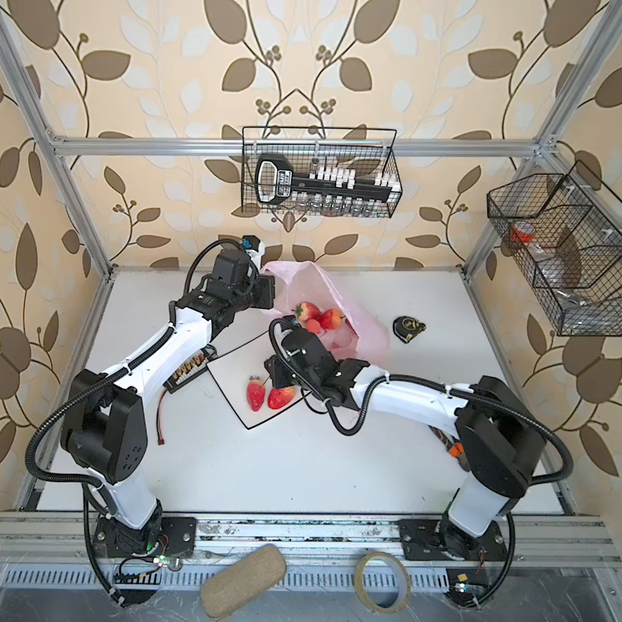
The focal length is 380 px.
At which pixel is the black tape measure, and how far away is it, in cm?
(406, 327), 104.5 cm
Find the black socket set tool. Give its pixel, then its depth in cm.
(276, 179), 85.6 cm
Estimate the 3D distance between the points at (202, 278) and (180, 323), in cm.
12.2
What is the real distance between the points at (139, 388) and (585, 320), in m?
0.739
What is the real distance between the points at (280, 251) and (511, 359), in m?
0.736
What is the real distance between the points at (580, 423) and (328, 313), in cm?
61.0
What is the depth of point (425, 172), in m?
1.001
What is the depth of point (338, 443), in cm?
88.1
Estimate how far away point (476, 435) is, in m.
0.452
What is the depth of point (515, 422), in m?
0.496
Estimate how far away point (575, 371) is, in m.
0.854
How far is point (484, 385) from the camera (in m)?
0.500
